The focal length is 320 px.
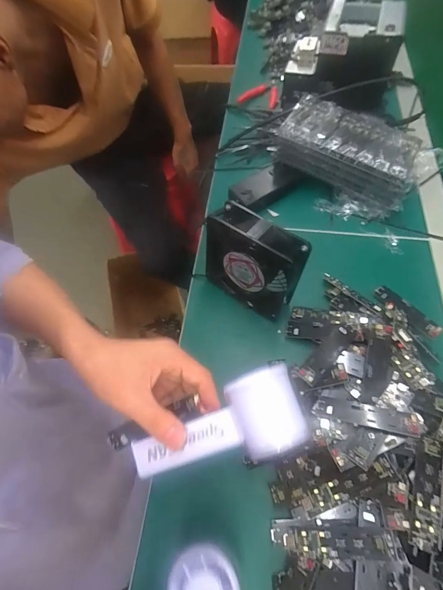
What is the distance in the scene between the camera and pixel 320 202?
0.515 metres

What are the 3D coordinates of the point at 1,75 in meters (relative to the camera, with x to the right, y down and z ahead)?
(-0.264, -0.264, 0.385)

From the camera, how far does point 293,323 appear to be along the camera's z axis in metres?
0.424

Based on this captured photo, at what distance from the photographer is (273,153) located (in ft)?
1.903

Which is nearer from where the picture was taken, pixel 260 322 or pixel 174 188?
pixel 260 322

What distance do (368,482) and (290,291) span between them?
0.710ft

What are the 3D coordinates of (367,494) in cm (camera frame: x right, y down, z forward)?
(13.3, 18.3, 29.2)

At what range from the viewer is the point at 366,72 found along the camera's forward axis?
21.30 inches

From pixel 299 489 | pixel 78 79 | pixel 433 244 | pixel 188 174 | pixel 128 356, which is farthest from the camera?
pixel 188 174

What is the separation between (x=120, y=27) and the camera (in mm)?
646

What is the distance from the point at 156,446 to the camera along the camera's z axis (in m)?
0.273

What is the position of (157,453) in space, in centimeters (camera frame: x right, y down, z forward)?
(-5.5, 13.6, 27.3)

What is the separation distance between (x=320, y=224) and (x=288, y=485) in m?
0.372

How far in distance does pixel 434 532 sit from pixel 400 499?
0.118ft

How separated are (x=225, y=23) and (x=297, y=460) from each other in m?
1.957

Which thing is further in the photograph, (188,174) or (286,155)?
(188,174)

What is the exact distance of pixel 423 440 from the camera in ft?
1.003

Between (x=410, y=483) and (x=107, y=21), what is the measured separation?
0.868 meters

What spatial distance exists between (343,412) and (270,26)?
0.928 metres

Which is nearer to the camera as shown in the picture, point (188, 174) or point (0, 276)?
point (0, 276)

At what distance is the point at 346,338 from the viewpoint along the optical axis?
1.215 feet

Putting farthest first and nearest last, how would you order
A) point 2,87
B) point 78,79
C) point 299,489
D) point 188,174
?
point 188,174, point 78,79, point 2,87, point 299,489

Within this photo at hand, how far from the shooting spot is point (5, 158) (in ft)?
1.891
